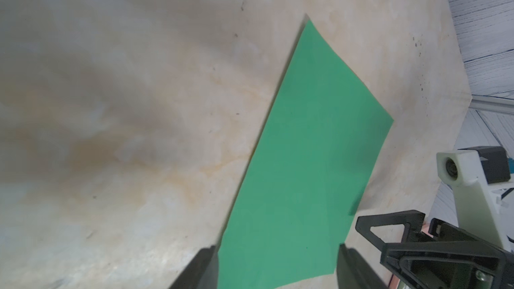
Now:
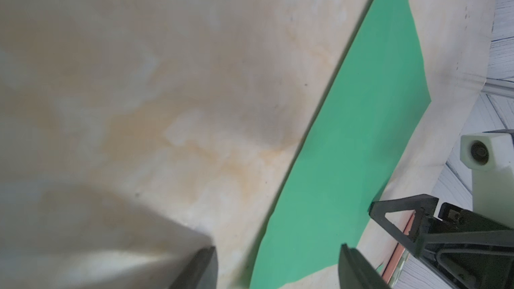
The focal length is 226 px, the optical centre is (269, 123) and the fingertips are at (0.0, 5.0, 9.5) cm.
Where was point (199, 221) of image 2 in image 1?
[148, 221]
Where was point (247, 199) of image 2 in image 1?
[192, 205]
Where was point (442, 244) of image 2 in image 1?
[403, 251]
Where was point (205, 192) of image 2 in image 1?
[151, 197]
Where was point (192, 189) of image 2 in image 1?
[139, 195]
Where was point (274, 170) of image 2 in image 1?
[217, 182]
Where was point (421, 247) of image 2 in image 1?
[385, 254]
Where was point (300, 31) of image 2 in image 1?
[223, 76]
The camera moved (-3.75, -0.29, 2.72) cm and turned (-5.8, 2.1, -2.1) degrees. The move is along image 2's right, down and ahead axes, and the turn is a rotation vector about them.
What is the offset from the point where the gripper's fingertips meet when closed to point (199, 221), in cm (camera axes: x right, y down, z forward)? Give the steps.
Same point in image 1: (148, 221)
Lens distortion: small
With the camera's turn undone = (148, 221) rotated by (5.8, -2.1, 2.1) degrees = (139, 192)
Parallax in x = 139 − 199 = -60 px
Pixels from centre = 139 − 269 = -130 px
Depth = (focal length × move right − pixels from centre × move ahead) ÷ parallax = (226 × (-3.75) − (-130) × 2.72) ÷ (-60) = (-847.5 − (-353.6)) ÷ (-60) = -493.9 ÷ (-60) = 8.2 cm
Right of the camera ≈ -2.6 cm
Down from the camera ≈ 3.3 cm
From the fingertips = (right, down, depth) − fingertips = (-2.6, 3.3, 8.2) − (0.0, 5.0, 9.5) = (-2.6, -1.7, -1.3) cm
Between the fingers? no
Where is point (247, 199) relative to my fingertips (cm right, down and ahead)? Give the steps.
Same point in image 1: (192, 205)
Lens distortion: small
With the camera's turn undone = (192, 205) rotated by (5.8, -2.1, 2.1) degrees = (183, 178)
Parallax in x = 183 − 247 = -64 px
Pixels from centre = 183 − 269 = -86 px
Depth = (focal length × move right − pixels from centre × move ahead) ÷ parallax = (226 × (-3.75) − (-86) × 2.72) ÷ (-64) = (-847.5 − (-233.92)) ÷ (-64) = -613.58 ÷ (-64) = 9.6 cm
Right of the camera ≈ -0.9 cm
Down from the camera ≈ 3.0 cm
From the fingertips = (right, down, depth) − fingertips = (-0.9, 3.0, 9.6) − (0.0, 5.0, 9.5) = (-0.9, -2.0, 0.1) cm
Between the fingers? maybe
